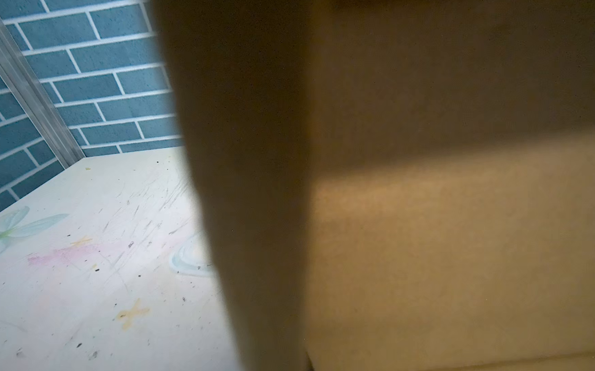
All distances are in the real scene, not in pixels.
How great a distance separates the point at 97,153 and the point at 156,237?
0.408 metres

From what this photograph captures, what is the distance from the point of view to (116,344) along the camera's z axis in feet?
0.470

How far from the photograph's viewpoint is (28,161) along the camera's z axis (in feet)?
1.286

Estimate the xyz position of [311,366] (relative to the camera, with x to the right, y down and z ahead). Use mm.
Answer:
(6, 78, 101)

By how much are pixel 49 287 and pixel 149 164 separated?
9.13 inches

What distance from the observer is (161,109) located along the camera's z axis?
44.7 cm

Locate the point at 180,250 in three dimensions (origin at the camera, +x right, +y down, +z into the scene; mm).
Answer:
(-116, 60, 214)

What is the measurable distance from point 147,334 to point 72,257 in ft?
0.482

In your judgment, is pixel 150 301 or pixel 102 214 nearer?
pixel 150 301

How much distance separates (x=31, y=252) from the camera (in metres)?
0.224

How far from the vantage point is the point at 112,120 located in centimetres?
45.0

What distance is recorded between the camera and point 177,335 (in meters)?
0.146

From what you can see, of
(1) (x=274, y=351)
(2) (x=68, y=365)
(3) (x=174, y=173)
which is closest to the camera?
(1) (x=274, y=351)

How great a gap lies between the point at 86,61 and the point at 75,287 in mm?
406

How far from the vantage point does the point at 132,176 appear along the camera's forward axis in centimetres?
35.6

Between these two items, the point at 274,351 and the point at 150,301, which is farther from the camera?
the point at 150,301

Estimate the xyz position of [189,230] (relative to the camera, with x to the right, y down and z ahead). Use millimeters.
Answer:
(-119, 46, 237)

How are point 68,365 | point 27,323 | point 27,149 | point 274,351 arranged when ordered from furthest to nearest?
point 27,149, point 27,323, point 68,365, point 274,351

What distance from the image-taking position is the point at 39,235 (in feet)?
0.812

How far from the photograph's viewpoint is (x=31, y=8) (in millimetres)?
357

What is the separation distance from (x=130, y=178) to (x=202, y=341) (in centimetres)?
31.4

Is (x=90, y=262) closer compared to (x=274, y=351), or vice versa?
(x=274, y=351)

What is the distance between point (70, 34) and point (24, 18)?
0.067m
